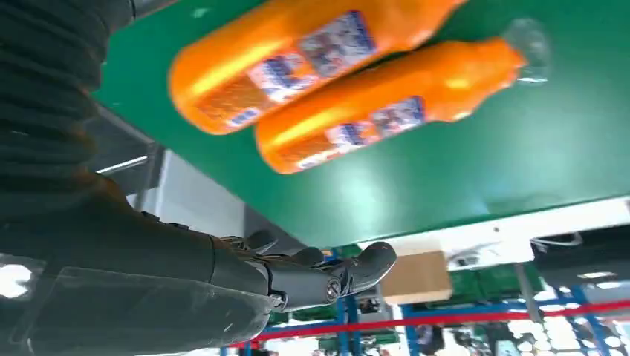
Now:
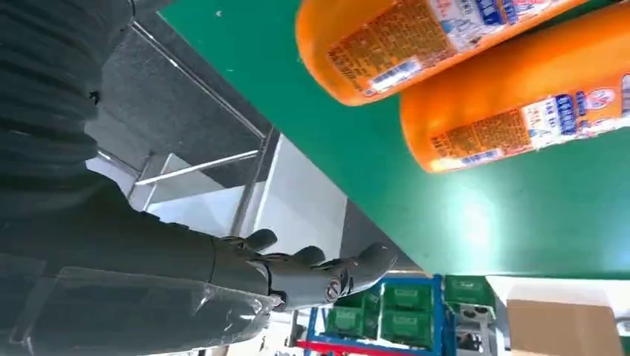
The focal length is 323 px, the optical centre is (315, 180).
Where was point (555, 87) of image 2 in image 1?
[340, 119]
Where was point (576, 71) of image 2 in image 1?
[349, 111]
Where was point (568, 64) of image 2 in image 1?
[344, 107]
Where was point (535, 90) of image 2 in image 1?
[330, 121]
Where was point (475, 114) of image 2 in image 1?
[301, 136]
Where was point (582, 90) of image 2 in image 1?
[354, 121]
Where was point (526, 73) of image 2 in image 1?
[325, 111]
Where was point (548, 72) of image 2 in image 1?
[335, 111]
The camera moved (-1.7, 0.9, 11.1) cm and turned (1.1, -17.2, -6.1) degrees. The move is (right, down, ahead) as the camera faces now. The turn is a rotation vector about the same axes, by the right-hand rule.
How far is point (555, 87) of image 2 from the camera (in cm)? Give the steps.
In image 1: (340, 119)
Lens distortion: small
Corrected for the turn = (340, 119) rotated by (-1.1, 17.2, 6.1) degrees = (449, 130)
Disparity in x = 449 - 555 = -106 px
Pixels from centre = 449 - 315 = 134 px
Depth = (focal length * move right - pixels from centre * move ahead) / disparity = (323 * (-1.7) - 134 * 11.1) / (-106) = (-549.1 - 1487.4) / (-106) = -2036.5 / (-106) = 19.2 cm
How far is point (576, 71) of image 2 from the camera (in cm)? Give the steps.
In image 1: (349, 111)
Lens distortion: small
Corrected for the turn = (349, 111) rotated by (-1.1, 17.2, 6.1) degrees = (461, 122)
Disparity in x = 461 - 576 = -115 px
Pixels from centre = 461 - 315 = 146 px
Depth = (focal length * move right - pixels from centre * move ahead) / disparity = (323 * (-1.7) - 146 * 11.1) / (-115) = (-549.1 - 1620.6) / (-115) = -2169.7 / (-115) = 18.9 cm
